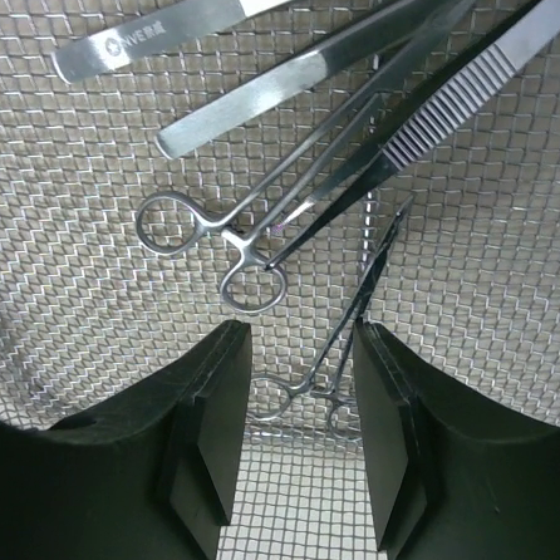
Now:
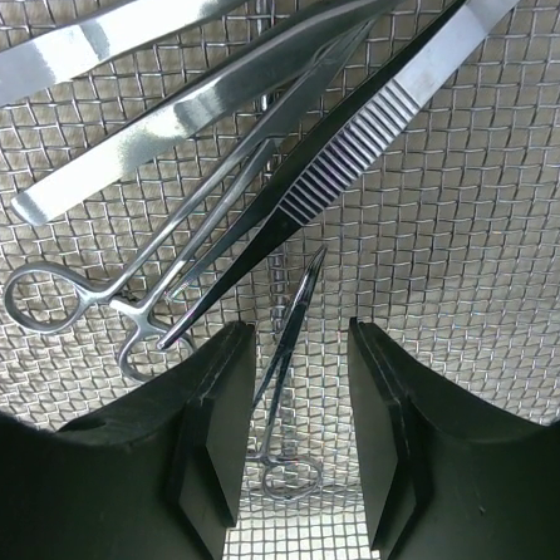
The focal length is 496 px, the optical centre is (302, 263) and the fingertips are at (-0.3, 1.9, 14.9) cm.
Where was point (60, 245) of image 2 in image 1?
[187, 178]
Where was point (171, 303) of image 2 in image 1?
[271, 239]
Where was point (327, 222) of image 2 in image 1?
[418, 175]
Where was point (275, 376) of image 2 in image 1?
[353, 316]
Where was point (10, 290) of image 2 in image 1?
[141, 215]
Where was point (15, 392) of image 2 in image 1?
[129, 309]
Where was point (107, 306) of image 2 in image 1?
[217, 237]
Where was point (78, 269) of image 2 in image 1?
[198, 201]
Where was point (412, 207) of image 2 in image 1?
[497, 166]
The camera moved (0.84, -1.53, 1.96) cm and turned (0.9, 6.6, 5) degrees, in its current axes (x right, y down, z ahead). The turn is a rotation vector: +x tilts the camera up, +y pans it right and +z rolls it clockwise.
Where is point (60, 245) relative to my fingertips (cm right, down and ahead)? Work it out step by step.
Same point in image 1: (187, 178)
Lens distortion: small
With the camera's turn undone = (187, 178) rotated by (-0.9, -6.6, -5) degrees = (118, 196)
Parallax in x = 118 - 60 = 58 px
Pixels from centre = 118 - 302 = -184 px
Depth = (focal length * move right - pixels from centre * move ahead) / parallax = (496 * 0.84 - (-184) * 1.96) / 58 = (416.64 - (-360.64)) / 58 = 777.28 / 58 = 13.4 cm
Right of the camera = (x - centre x) * depth / focal length = (60 - 302) * 13.4 / 496 = -6.5 cm
Down from the camera = (y - centre y) * depth / focal length = (245 - 263) * 13.4 / 496 = -0.5 cm
Offset = (right, down, depth) - fingertips = (-6.5, -0.5, 13.4) - (-0.3, 1.9, 14.9) = (-6.2, -2.4, -1.5) cm
Would closing now pinch that exact spot? no
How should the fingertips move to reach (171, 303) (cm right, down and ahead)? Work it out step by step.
Same point in image 1: (271, 239)
Lens distortion: small
With the camera's turn undone = (271, 239) rotated by (-0.9, -6.6, -5) degrees = (211, 252)
Parallax in y = 252 - 303 = -51 px
Pixels from centre = 252 - 263 = -11 px
Depth = (focal length * move down - pixels from centre * move ahead) / parallax = (496 * (-1.53) - (-11) * 1.96) / (-51) = (-758.88 - (-21.56)) / (-51) = -737.32 / (-51) = 14.5 cm
Right of the camera = (x - centre x) * depth / focal length = (171 - 302) * 14.5 / 496 = -3.8 cm
Down from the camera = (y - centre y) * depth / focal length = (303 - 263) * 14.5 / 496 = 1.2 cm
Offset = (right, down, depth) - fingertips = (-3.8, 1.2, 14.5) - (-0.3, 1.9, 14.9) = (-3.5, -0.7, -0.4) cm
Would closing now pinch that exact spot? maybe
